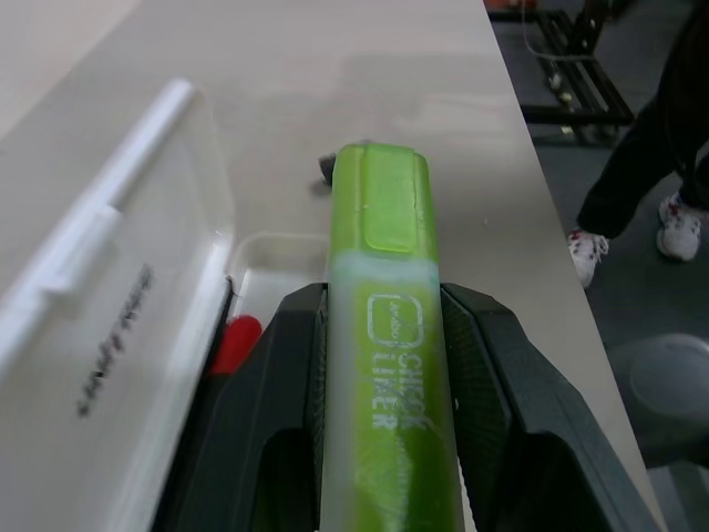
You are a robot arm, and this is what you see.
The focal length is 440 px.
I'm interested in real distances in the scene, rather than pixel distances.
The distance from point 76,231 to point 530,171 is 26.3 centimeters.
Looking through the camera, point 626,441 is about 17.8 centimeters away.
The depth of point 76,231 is 10.8 centimeters.
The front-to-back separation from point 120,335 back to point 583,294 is 8.9 centimeters.
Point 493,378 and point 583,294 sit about 18.9 centimeters from each other.
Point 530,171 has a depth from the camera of 28.5 centimeters.
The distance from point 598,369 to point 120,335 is 19.7 centimeters.
